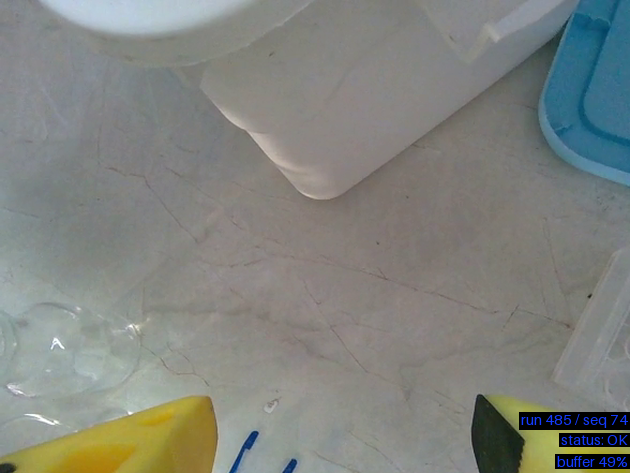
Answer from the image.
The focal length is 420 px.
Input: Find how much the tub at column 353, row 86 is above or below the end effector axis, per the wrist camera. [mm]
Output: up by 62
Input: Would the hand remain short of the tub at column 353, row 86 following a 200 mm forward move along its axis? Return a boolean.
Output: false
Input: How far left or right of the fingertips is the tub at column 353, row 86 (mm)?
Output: right by 4
